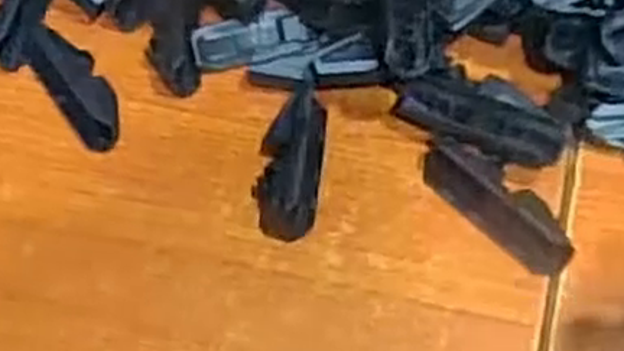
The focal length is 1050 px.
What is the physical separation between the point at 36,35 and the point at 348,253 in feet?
0.615

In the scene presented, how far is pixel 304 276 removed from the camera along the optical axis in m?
0.426

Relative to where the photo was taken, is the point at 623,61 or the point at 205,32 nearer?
the point at 623,61

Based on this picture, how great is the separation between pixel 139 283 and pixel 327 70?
12.4 cm

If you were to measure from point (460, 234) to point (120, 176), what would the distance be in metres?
0.150

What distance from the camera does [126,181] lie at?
18.13 inches

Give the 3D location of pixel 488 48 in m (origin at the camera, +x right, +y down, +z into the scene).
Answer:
(0.083, -0.060, 0.494)

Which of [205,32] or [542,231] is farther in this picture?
[205,32]

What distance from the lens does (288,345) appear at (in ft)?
1.337

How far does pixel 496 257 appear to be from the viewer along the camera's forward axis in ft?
1.407

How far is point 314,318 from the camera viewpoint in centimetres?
41.5

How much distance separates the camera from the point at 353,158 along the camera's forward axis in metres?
0.460

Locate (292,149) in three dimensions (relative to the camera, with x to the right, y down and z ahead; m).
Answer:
(-0.008, -0.011, 0.446)

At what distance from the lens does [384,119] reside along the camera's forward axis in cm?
47.0

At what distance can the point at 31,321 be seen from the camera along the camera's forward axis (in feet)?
1.375

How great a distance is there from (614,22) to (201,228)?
0.191m

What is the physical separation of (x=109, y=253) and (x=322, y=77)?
0.121 m

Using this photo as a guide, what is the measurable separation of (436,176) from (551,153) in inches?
1.92

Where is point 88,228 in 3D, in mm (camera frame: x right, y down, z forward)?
(-95, 23, 447)

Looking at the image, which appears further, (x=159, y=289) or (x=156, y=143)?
(x=156, y=143)

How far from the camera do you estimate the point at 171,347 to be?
1.345 feet
